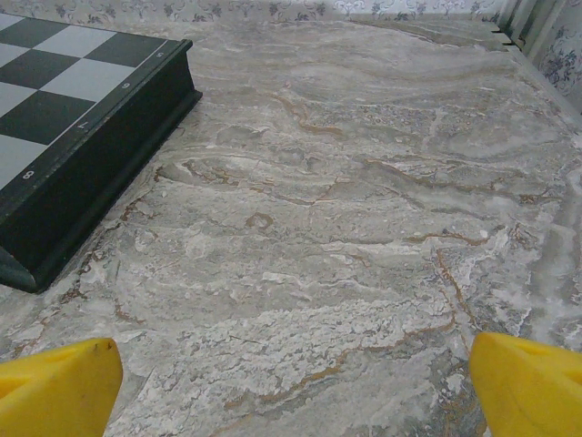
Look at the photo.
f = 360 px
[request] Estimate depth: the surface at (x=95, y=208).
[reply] 7.6 in
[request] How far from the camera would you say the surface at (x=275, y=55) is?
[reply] 12.6 in
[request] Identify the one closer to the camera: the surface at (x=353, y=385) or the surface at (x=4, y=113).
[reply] The surface at (x=353, y=385)
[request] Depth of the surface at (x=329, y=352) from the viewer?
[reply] 6.0 in
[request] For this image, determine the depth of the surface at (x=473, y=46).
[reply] 13.2 in
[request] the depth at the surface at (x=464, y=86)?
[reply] 11.5 in
